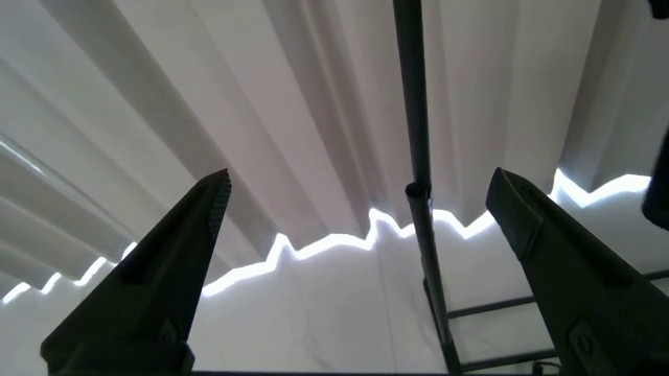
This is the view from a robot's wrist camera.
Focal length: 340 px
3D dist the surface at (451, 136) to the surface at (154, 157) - 77 centimetres
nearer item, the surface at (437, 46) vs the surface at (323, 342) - the surface at (437, 46)
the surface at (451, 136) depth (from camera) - 91 centimetres
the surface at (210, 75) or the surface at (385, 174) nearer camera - the surface at (210, 75)
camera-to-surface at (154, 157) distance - 83 centimetres
